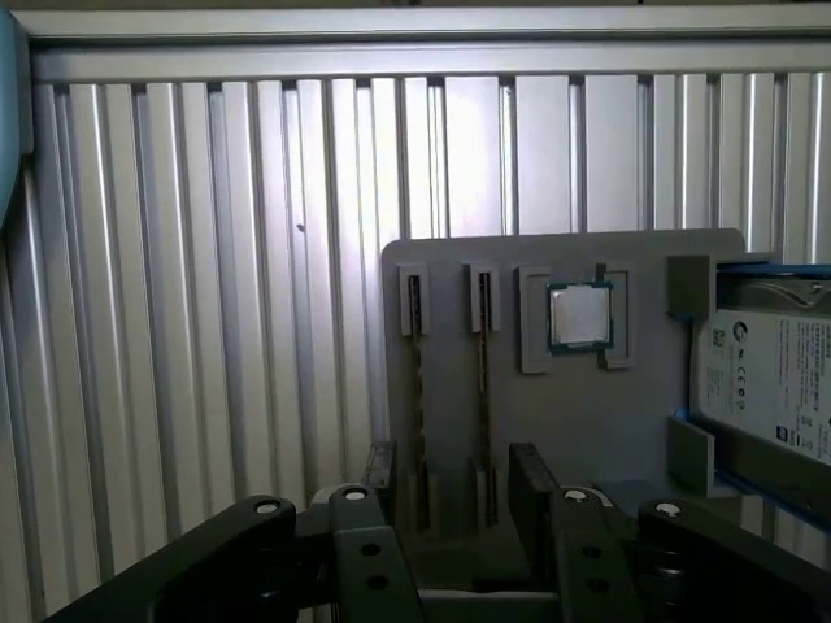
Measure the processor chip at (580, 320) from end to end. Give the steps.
Actual size ≈ 3.7 cm
Opposite edges: (578, 283), (582, 350)
Apparent size = √((582 - 578)² + (350 - 283)²) = 67 px
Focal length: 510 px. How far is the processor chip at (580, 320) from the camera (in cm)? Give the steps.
Distance = focal length × actual size / apparent size = 510 × 3.7 / 67 = 28.2 cm
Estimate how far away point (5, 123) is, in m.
0.242
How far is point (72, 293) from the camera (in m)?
0.279
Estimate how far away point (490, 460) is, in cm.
28.6
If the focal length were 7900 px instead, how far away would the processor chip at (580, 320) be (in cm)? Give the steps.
Distance = focal length × actual size / apparent size = 7900 × 3.7 / 67 = 436.3 cm
